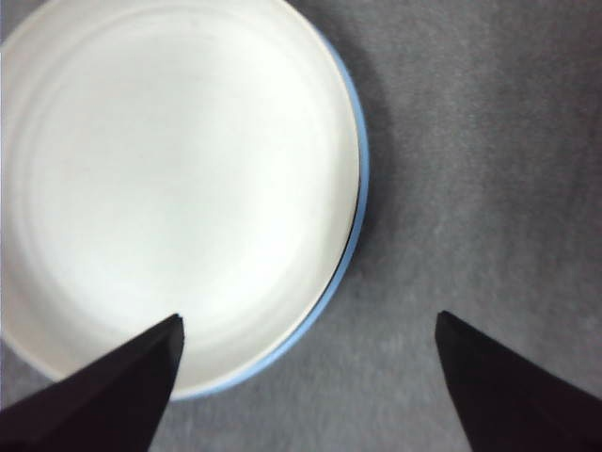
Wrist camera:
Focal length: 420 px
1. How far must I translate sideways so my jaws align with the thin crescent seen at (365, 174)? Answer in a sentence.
The left/right gap between the gripper fingers and the thin crescent seen at (365, 174) measures 0.9 inches right.
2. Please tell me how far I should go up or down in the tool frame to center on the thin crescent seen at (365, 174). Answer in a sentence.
The TCP, moving up or down in gripper coordinates to center on the thin crescent seen at (365, 174), needs to go 1.0 inches up.
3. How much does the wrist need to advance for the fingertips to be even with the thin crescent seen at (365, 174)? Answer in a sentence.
The thin crescent seen at (365, 174) lies ahead of the gripper tips, along the gripper axis, by 2.9 inches.
